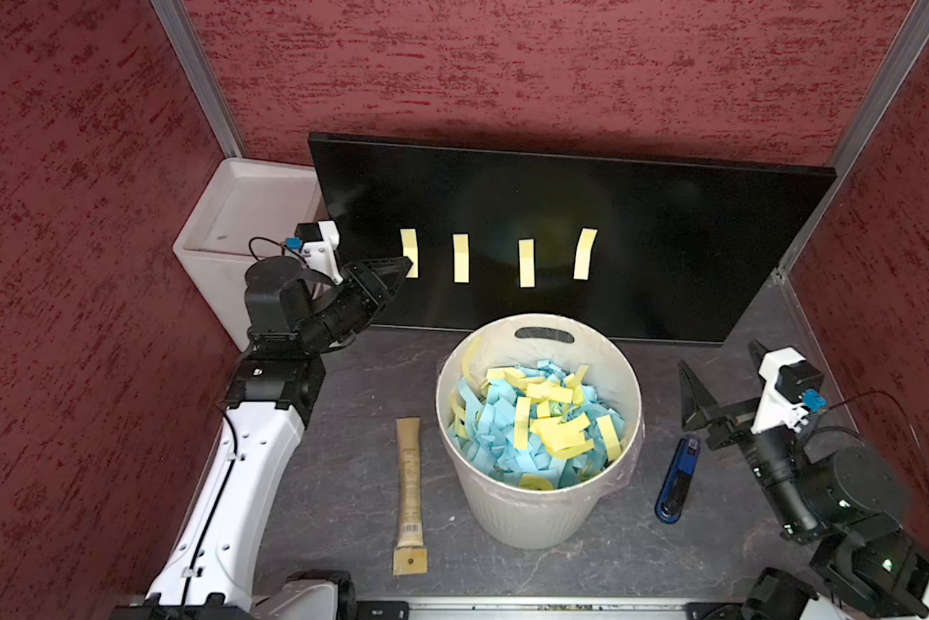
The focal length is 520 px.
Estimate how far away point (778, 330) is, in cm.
111.6
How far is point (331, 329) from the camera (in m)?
0.611
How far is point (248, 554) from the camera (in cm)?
43.7
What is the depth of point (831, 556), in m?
0.489
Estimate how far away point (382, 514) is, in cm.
86.0
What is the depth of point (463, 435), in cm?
74.7
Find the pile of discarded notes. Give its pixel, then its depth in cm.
(538, 425), 70.1 cm
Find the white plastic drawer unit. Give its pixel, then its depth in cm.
(244, 216), 96.6 cm
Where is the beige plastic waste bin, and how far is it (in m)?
(519, 517), 0.687 m
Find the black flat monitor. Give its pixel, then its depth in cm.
(660, 250), 115.7 cm
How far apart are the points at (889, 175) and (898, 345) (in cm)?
30.5
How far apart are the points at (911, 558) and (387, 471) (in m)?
0.724
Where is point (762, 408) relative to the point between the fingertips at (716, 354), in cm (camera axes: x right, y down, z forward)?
0.7, 4.5, -10.1
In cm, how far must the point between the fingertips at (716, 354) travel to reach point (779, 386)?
12.1
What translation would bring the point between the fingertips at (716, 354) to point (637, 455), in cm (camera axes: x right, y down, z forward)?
-8.9, 12.7, 2.0
